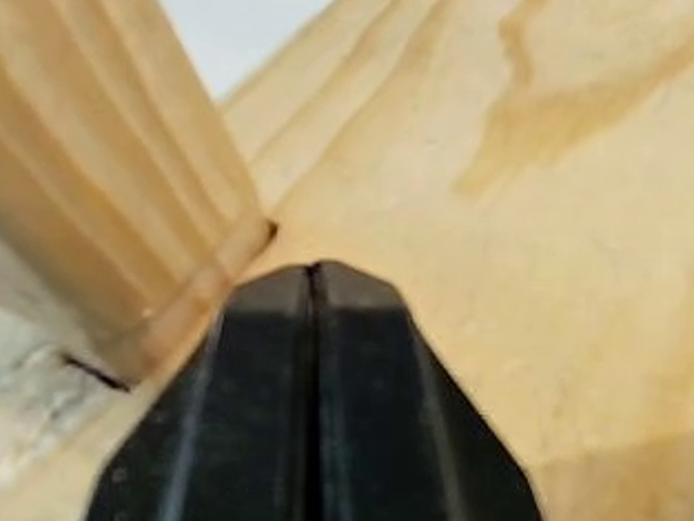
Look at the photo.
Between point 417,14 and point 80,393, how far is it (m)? That's roughly 0.113 meters.
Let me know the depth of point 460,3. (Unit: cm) Around 15.8 centimeters.
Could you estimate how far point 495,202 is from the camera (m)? Approximately 0.116 meters.
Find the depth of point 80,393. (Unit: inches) It's roughly 3.6 inches from the lens.
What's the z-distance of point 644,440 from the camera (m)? 0.089 meters or so.
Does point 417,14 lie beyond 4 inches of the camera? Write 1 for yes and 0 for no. 1
